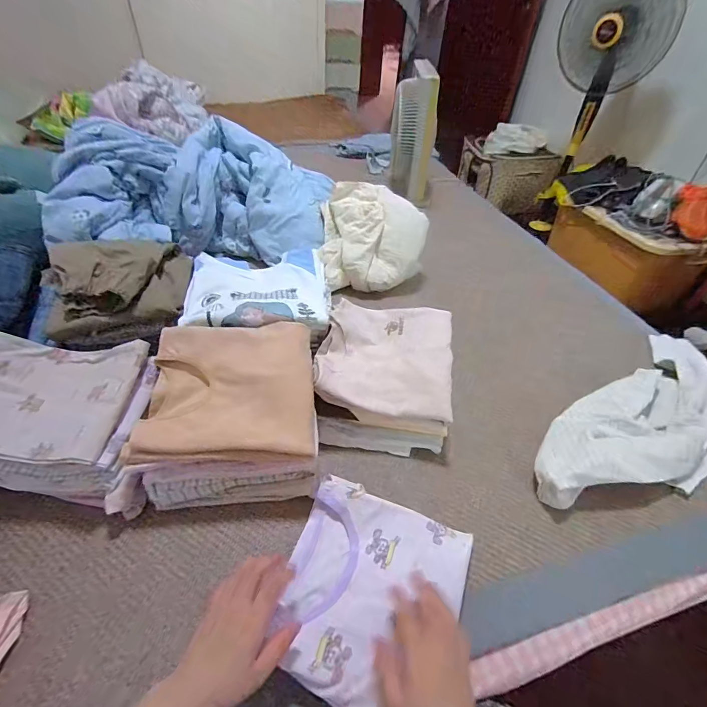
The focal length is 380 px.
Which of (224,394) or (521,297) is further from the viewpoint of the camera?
(521,297)

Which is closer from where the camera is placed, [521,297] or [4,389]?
[4,389]

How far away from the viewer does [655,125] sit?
1.77 meters

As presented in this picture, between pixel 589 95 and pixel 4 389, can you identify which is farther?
pixel 589 95

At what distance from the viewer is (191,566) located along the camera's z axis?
0.48 meters

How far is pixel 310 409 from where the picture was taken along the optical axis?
569 millimetres

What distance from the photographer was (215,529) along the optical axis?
1.711ft

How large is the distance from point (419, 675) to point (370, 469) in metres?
0.27

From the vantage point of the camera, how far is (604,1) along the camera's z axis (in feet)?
5.59

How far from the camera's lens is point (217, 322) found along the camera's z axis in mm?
652

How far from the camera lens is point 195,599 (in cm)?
45.4

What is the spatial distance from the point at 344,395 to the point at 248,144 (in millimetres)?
799

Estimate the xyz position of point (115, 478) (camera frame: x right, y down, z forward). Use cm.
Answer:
(-31.2, 16.5, 49.9)

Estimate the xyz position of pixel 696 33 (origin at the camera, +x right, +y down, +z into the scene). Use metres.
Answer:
(1.397, -1.301, 1.544)

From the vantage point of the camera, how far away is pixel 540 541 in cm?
52.0

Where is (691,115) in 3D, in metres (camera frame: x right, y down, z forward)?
(1.476, -1.039, 1.659)

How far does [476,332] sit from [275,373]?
0.61 meters

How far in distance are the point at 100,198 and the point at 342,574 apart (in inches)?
36.66

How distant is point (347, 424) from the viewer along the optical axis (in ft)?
1.95

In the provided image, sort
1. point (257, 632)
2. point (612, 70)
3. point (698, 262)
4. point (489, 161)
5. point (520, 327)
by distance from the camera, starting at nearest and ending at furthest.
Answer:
1. point (257, 632)
2. point (520, 327)
3. point (698, 262)
4. point (612, 70)
5. point (489, 161)

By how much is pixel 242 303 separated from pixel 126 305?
201 millimetres

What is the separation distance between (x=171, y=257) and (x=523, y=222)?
207.8 centimetres

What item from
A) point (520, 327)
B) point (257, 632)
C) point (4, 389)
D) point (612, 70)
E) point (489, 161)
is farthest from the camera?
point (489, 161)
